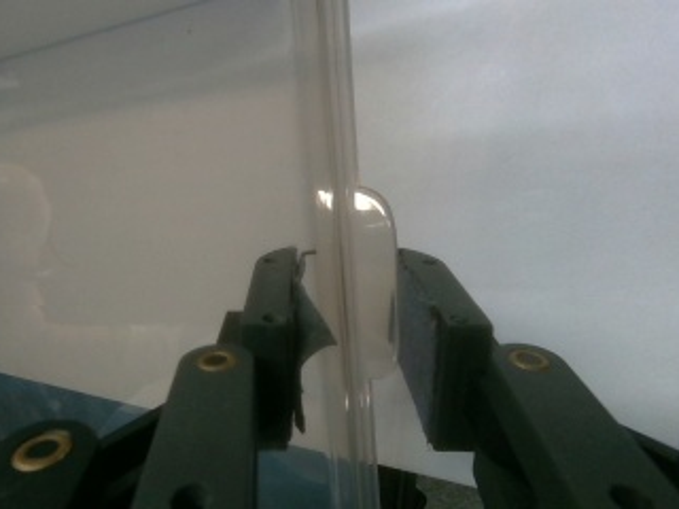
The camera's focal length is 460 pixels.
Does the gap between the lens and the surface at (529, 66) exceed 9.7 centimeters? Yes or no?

Yes.

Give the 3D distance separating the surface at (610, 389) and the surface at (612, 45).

9.1 centimeters.

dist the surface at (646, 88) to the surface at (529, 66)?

2.9 centimeters.

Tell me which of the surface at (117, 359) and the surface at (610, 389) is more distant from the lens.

The surface at (117, 359).

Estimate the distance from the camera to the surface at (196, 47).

18.2 centimeters.

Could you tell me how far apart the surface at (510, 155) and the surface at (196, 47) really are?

12.9 centimeters.

